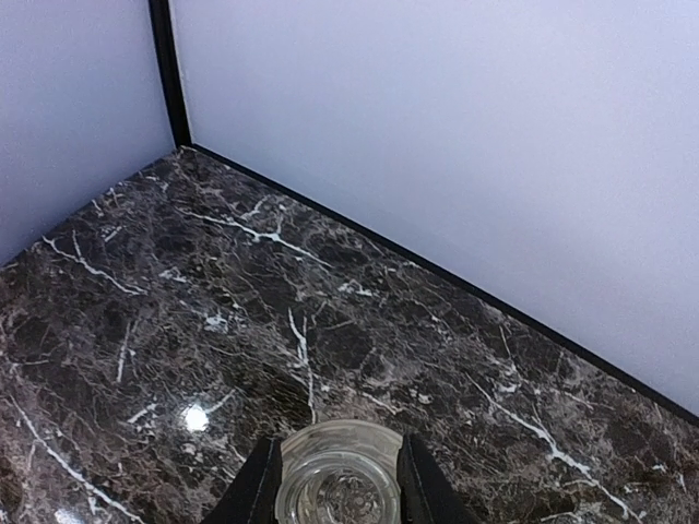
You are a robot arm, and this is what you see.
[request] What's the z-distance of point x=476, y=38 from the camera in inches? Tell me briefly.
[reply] Approximately 12.6 inches.
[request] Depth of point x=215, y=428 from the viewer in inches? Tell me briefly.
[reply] About 13.8 inches.
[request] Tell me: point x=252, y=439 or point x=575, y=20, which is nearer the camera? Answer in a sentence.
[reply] Point x=575, y=20 is closest.
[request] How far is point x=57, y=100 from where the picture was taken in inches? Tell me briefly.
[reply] Around 19.0 inches.
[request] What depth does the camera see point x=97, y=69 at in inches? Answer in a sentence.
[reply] The depth is 20.4 inches.
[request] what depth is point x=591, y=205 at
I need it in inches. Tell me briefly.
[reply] About 13.6 inches.
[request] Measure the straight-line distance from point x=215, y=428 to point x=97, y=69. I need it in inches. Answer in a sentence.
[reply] The distance is about 24.9 inches.
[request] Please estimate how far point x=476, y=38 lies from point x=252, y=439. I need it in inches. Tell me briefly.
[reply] About 18.6 inches apart.
